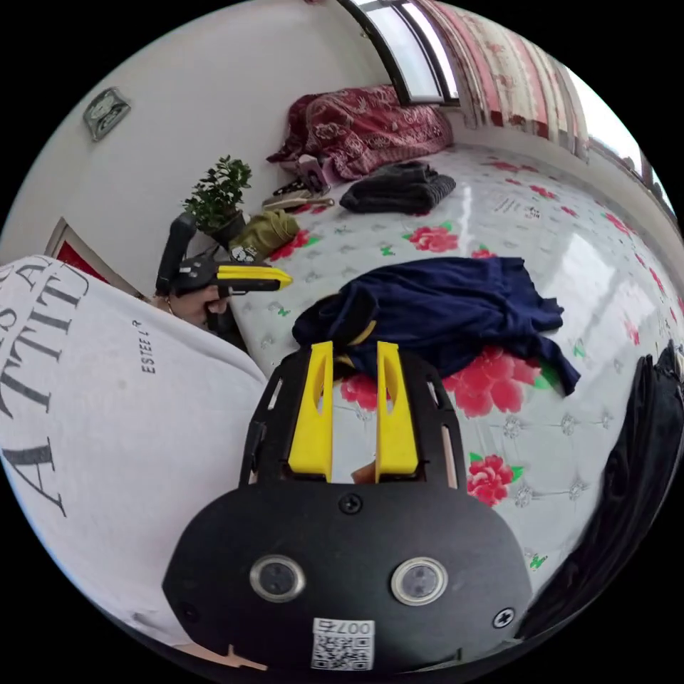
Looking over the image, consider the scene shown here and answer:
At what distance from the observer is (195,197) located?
2.604ft

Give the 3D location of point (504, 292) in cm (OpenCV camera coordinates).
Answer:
(40.0, -14.0, 38.9)

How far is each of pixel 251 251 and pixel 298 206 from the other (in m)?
0.600

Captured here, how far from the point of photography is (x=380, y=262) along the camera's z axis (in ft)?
1.969

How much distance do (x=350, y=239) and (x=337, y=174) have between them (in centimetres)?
89.7

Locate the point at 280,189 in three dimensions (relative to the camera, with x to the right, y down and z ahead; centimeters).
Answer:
(-50.4, -127.6, 126.1)

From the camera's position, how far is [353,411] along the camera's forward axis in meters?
0.405

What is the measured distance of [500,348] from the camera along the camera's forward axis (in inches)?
13.80

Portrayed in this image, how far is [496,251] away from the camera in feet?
1.557

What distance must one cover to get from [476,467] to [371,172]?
169.0 cm

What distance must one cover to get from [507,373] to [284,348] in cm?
55.0

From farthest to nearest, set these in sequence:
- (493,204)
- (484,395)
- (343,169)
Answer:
(343,169), (493,204), (484,395)

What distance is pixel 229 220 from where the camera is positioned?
94.2 centimetres

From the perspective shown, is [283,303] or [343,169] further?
[343,169]

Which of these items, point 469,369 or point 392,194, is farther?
point 392,194

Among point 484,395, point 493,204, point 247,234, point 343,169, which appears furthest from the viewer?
point 343,169

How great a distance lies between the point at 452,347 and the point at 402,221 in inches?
23.49

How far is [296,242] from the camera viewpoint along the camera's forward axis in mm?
860

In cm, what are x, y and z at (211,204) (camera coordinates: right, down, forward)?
(-75.4, -82.8, 82.2)

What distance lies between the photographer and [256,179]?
1.220 metres

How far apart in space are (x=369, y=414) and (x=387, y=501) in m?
0.362

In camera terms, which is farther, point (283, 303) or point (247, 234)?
point (247, 234)

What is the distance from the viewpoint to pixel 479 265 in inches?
17.59
